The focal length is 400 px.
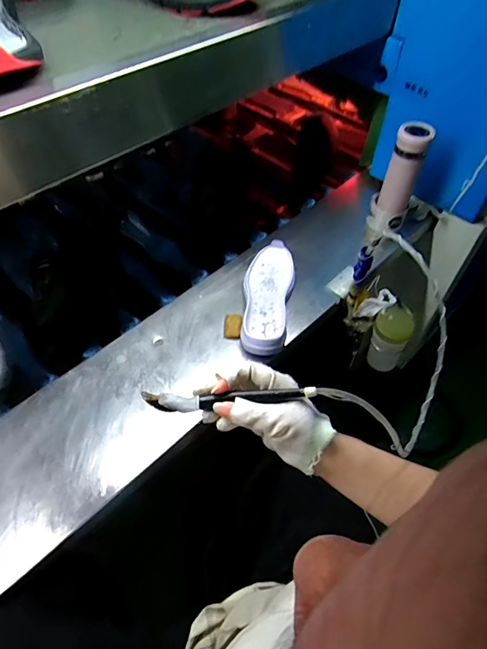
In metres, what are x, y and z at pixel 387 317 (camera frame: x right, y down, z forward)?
(0.297, -0.014, 0.827)

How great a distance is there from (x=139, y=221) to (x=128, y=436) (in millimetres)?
592

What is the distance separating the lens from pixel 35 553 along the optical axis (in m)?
0.542

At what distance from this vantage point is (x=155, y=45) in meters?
0.547

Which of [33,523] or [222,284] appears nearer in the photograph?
[33,523]

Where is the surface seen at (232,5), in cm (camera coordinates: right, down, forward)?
(-1.7, -47.8, 60.3)

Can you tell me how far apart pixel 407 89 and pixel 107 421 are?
35.17 inches

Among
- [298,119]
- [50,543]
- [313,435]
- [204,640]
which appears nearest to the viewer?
[313,435]

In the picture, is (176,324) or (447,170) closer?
(176,324)

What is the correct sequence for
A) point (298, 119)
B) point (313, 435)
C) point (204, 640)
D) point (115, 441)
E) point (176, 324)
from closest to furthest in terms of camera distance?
point (313, 435) < point (204, 640) < point (115, 441) < point (176, 324) < point (298, 119)

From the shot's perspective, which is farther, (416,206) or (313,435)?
(416,206)

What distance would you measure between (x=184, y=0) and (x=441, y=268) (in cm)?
85.9

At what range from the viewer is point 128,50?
54.5 cm

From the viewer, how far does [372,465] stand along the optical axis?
1.273ft

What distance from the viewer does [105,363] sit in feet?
2.367

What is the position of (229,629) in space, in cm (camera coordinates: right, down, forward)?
(-1.5, 34.3, 45.3)

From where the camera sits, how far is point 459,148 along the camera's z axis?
865 mm

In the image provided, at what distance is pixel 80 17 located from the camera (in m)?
0.643

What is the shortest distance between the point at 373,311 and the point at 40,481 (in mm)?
676

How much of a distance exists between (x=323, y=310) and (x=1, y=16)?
661mm

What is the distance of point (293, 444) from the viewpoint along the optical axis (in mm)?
373

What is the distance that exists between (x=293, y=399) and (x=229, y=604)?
0.949 feet

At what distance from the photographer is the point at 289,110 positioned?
1.373m
